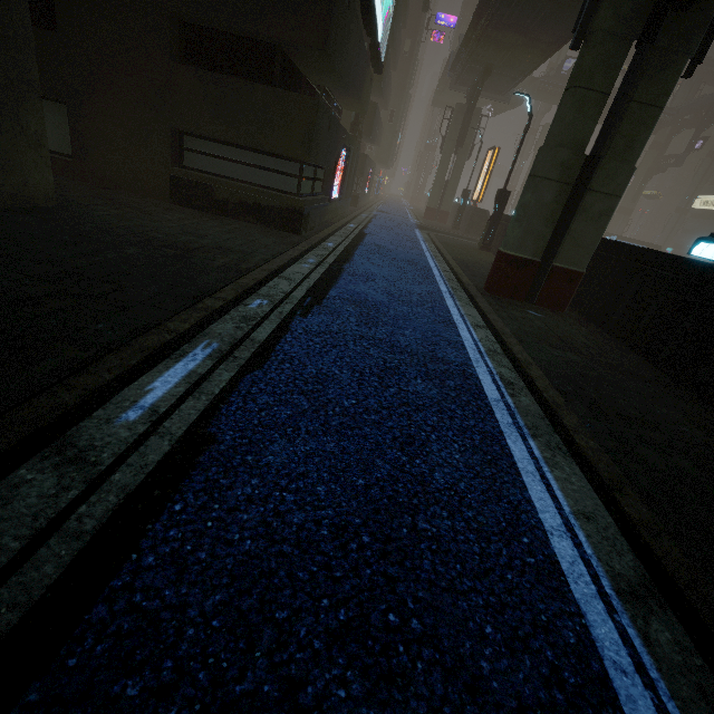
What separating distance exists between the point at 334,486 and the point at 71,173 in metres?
13.4

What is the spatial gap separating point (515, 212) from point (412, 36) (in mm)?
39260

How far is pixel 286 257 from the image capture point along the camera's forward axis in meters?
8.16

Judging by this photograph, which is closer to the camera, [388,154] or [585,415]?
[585,415]

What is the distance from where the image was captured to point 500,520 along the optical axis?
261 centimetres

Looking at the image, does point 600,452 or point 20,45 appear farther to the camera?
point 20,45

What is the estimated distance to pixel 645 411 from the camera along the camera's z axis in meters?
4.96

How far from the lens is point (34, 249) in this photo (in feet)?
16.8

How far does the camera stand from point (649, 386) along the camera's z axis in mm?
5895

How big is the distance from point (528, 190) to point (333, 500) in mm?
9031

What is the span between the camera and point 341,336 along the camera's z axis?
4930mm

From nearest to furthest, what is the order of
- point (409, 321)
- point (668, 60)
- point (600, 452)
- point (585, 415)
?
point (600, 452)
point (585, 415)
point (409, 321)
point (668, 60)

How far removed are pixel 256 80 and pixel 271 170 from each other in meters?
2.15

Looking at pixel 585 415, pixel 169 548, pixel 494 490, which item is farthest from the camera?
pixel 585 415

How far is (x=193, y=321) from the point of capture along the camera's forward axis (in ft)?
14.0

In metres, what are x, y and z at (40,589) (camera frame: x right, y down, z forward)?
(-1.44, 1.06, 1.63)

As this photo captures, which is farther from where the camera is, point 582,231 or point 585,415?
point 582,231

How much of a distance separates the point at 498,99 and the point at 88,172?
34323mm

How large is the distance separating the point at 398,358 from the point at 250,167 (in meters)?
9.04

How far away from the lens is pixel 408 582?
2039 mm

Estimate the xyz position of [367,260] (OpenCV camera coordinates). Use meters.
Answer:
(0.30, -2.71, 10.01)

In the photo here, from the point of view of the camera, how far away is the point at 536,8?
57.2 ft

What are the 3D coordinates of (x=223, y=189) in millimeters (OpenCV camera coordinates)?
(-3901, -4913, 10445)
